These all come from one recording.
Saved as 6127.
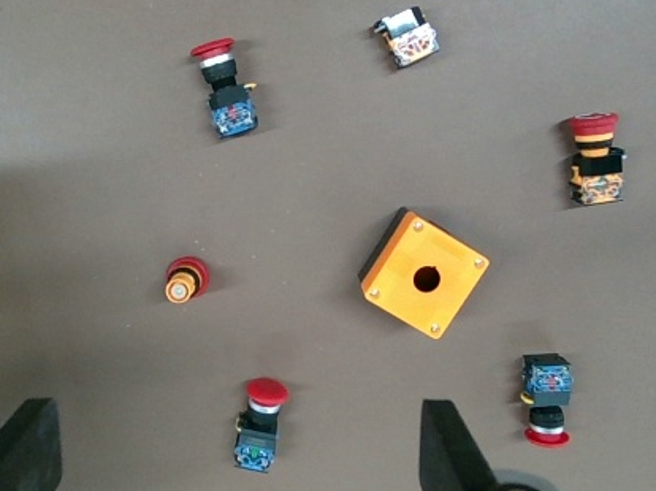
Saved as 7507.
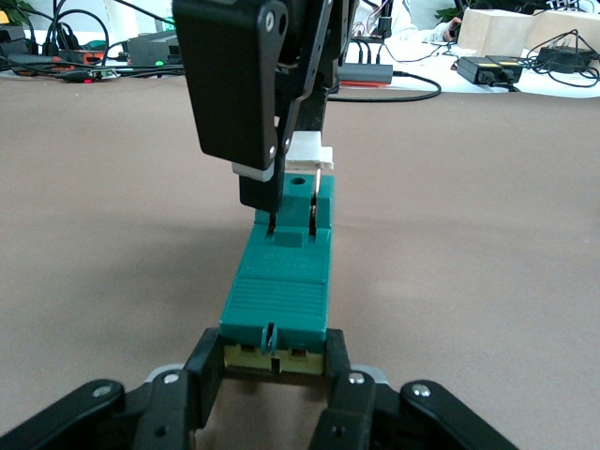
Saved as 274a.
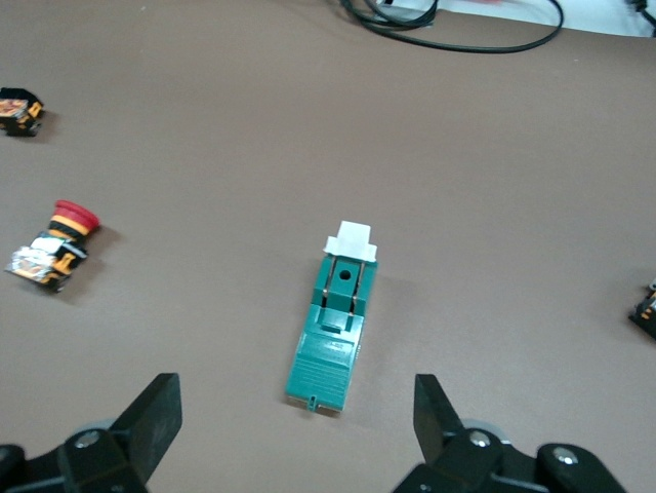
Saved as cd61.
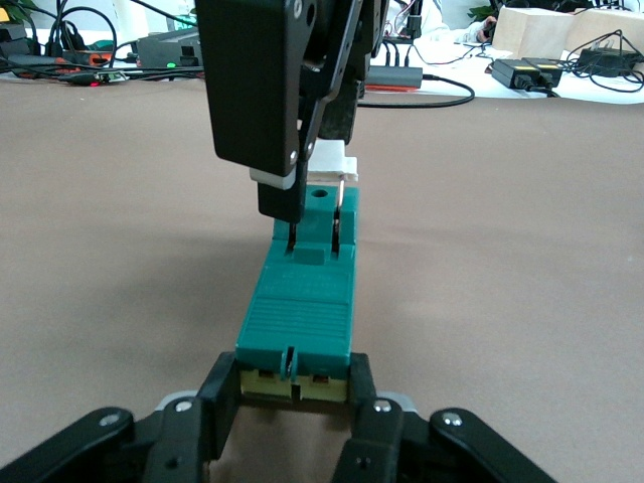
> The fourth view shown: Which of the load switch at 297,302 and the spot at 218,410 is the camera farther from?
load switch at 297,302
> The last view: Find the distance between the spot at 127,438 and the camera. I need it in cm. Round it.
11
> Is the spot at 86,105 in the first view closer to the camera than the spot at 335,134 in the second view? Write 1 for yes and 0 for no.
0
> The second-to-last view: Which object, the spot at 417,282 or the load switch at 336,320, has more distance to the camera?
spot at 417,282
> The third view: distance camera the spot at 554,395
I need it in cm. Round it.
30
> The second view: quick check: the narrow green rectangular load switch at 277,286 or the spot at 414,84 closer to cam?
narrow green rectangular load switch at 277,286
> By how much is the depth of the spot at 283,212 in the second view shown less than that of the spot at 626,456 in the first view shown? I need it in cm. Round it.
42
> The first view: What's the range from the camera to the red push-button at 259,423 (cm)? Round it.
56
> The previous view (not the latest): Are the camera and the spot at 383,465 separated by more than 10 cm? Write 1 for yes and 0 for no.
1
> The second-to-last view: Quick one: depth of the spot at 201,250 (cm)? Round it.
36
